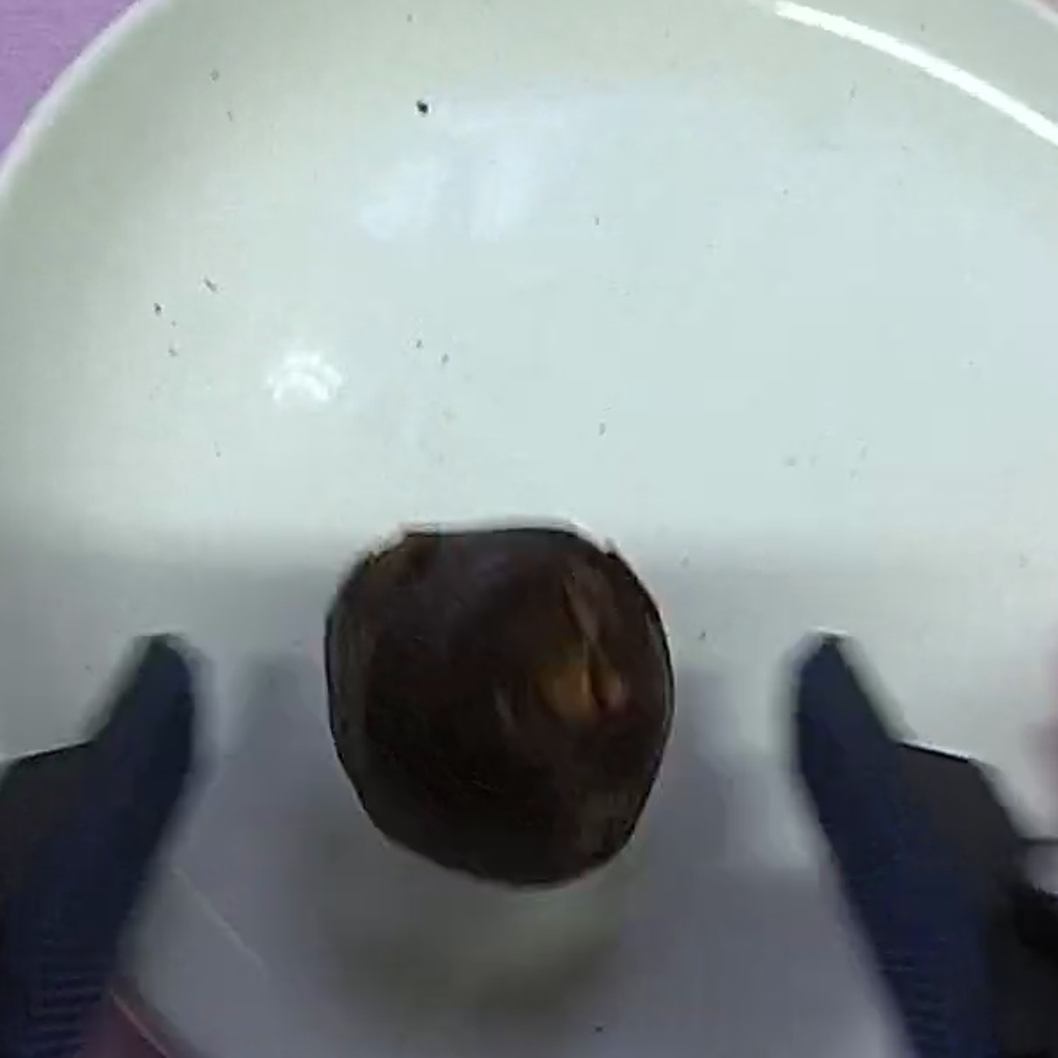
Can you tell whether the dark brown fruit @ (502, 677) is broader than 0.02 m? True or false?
true
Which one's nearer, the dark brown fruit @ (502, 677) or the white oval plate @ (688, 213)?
The dark brown fruit, it seems.
